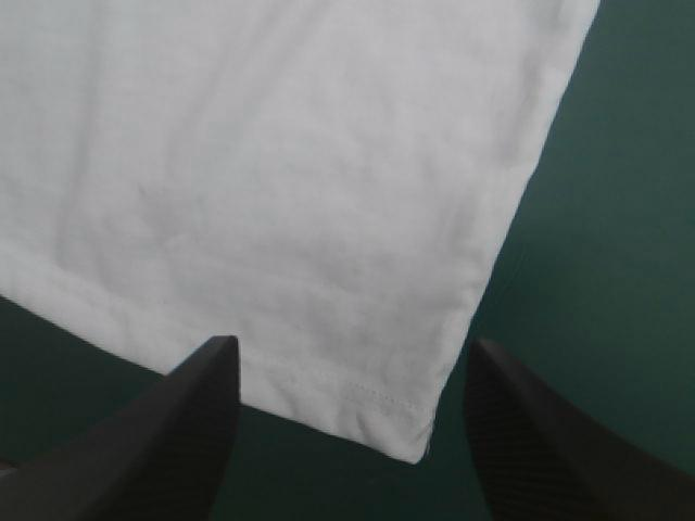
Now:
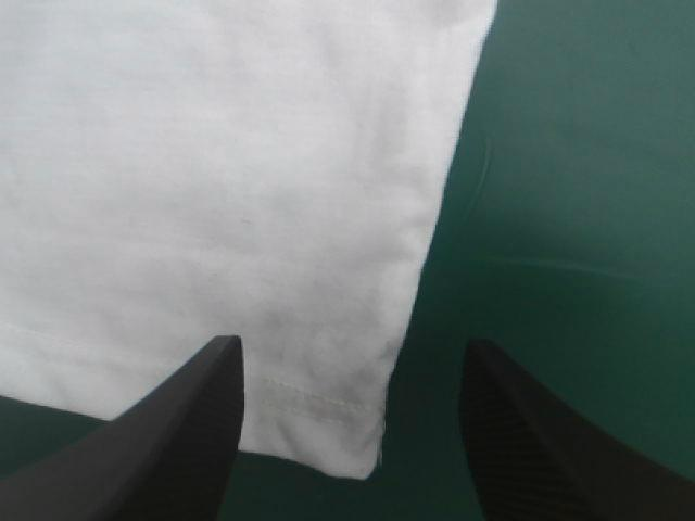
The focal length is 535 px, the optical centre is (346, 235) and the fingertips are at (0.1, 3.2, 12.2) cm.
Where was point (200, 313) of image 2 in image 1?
[312, 329]
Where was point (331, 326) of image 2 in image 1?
[404, 348]
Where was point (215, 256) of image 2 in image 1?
[330, 292]
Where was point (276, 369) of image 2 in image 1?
[360, 375]
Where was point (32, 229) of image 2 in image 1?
[206, 258]
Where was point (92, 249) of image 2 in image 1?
[245, 276]
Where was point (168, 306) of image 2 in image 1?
[290, 322]
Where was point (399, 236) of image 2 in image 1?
[460, 292]
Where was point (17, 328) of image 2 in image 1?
[177, 324]
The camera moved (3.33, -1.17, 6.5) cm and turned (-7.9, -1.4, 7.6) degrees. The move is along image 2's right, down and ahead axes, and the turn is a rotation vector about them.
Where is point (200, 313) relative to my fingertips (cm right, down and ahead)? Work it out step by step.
In image 1: (312, 329)
Lens distortion: small
Without the rotation = (312, 329) rotated by (7.9, 1.4, -7.6) degrees = (333, 257)
Parallax in x = 333 − 200 = 133 px
Pixels from centre = 333 − 346 = -13 px
Depth = (focal length × move right − pixels from centre × move ahead) ÷ parallax = (535 × 3.33 − (-13) × 6.5) ÷ 133 = (1781.55 − (-84.5)) ÷ 133 = 1866.05 ÷ 133 = 14.0 cm
Right of the camera = (x − centre x) × depth ÷ focal length = (200 − 346) × 14.0 ÷ 535 = -3.8 cm
Down from the camera = (y − centre y) × depth ÷ focal length = (313 − 235) × 14.0 ÷ 535 = 2.0 cm
Offset = (right, down, depth) − fingertips = (-3.8, 2.0, 14.0) − (0.1, 3.2, 12.2) = (-3.9, -1.2, 1.8) cm
Between the fingers? no
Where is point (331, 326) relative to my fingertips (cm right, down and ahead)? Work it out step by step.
In image 1: (404, 348)
Lens distortion: small
Without the rotation = (404, 348) rotated by (7.9, 1.4, -7.6) degrees = (425, 264)
Parallax in x = 425 − 331 = 94 px
Pixels from centre = 425 − 346 = 79 px
Depth = (focal length × move right − pixels from centre × move ahead) ÷ parallax = (535 × 3.33 − 79 × 6.5) ÷ 94 = (1781.55 − 513.5) ÷ 94 = 1268.05 ÷ 94 = 13.5 cm
Right of the camera = (x − centre x) × depth ÷ focal length = (331 − 346) × 13.5 ÷ 535 = -0.4 cm
Down from the camera = (y − centre y) × depth ÷ focal length = (326 − 235) × 13.5 ÷ 535 = 2.3 cm
Offset = (right, down, depth) − fingertips = (-0.4, 2.3, 13.5) − (0.1, 3.2, 12.2) = (-0.5, -0.9, 1.3) cm
Between the fingers? no
